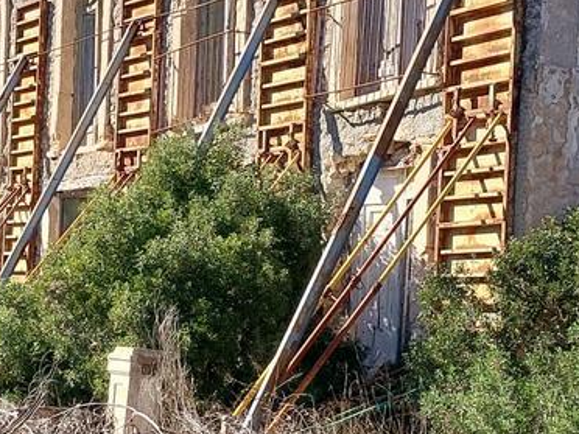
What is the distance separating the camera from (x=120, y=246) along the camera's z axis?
42.6ft

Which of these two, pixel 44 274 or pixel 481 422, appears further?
pixel 44 274

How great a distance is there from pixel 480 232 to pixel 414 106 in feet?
5.38

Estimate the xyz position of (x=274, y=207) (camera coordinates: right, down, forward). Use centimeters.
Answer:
(-14, -9, 1345)

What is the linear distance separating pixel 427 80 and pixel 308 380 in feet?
11.6

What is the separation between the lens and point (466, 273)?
12.6m

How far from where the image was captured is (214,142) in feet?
46.6

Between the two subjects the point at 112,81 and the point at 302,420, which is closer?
the point at 302,420

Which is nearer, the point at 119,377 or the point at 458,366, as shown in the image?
the point at 119,377

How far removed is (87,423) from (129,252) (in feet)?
13.8

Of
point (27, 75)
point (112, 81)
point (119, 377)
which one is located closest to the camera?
point (119, 377)

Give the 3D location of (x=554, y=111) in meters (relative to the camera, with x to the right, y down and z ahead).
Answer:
(2.29, -0.91, 12.58)

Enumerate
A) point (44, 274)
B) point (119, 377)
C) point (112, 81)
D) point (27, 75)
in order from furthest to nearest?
point (27, 75) > point (112, 81) > point (44, 274) > point (119, 377)

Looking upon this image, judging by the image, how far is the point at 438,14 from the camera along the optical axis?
1247 centimetres

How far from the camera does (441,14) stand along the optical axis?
40.9 feet

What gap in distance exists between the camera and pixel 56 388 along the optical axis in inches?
504

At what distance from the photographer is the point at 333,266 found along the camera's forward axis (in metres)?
13.2

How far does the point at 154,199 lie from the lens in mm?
13434

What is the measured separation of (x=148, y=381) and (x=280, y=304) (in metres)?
3.48

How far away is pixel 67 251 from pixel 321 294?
2953 mm

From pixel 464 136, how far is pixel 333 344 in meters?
2.49

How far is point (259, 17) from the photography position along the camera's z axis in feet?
49.2

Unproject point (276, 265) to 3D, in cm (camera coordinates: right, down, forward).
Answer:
(-12, 44, 1290)
